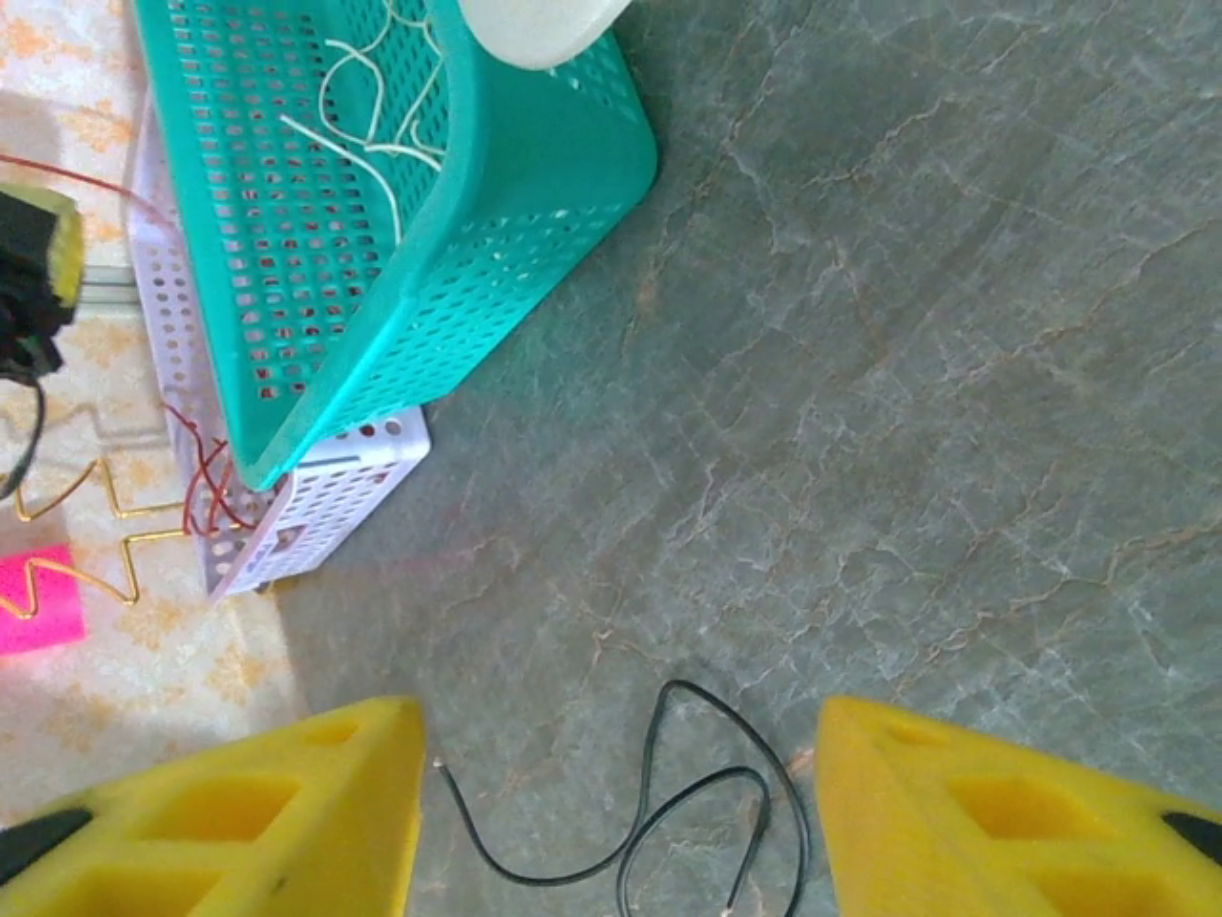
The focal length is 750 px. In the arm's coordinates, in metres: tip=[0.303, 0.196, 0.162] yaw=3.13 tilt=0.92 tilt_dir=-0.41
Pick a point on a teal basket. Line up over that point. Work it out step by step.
Teal basket: at (325, 262)
Where the gripper would land: (1067, 540)
Gap right in the image ≈ -0.356 m
Gap up in the image ≈ 0.093 m
Image right, in the arm's axes = (cos(yaw), sin(yaw)) = (cos(3.13), sin(3.13)) = (-1.000, 0.012)
Image up, in the arm's axes = (-sin(yaw), cos(yaw)) = (-0.012, -1.000)
Move = gap right * image right + gap up * image up = -0.356 * (-1.000, 0.012) + 0.093 * (-0.012, -1.000) = (0.355, -0.097) m
Goal = tip + move = (0.303, 0.196) + (0.355, -0.097) = (0.658, 0.099) m
Distance to move = sqrt(0.355^2 + (-0.097)^2) = 0.368 m
Lined up before moving (within 0.02 m)? 0.368 >= 0.02, so no
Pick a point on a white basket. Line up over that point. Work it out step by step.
White basket: at (346, 476)
Where the gripper would land: (1067, 540)
Gap right in the image ≈ -0.329 m
Gap up in the image ≈ -0.021 m (as if seen from straight overhead; perspective puts the point's pixel above the landing spot)
Image right, in the arm's axes = (cos(yaw), sin(yaw)) = (cos(3.13), sin(3.13)) = (-1.000, 0.012)
Image up, in the arm's axes = (-sin(yaw), cos(yaw)) = (-0.012, -1.000)
Move = gap right * image right + gap up * image up = -0.329 * (-1.000, 0.012) + (-0.021) * (-0.012, -1.000) = (0.329, 0.017) m
Goal = tip + move = (0.303, 0.196) + (0.329, 0.017) = (0.632, 0.213) m
Distance to move = sqrt(0.329^2 + 0.017^2) = 0.329 m
Lined up before moving (within 0.02 m)? 0.329 >= 0.02, so no
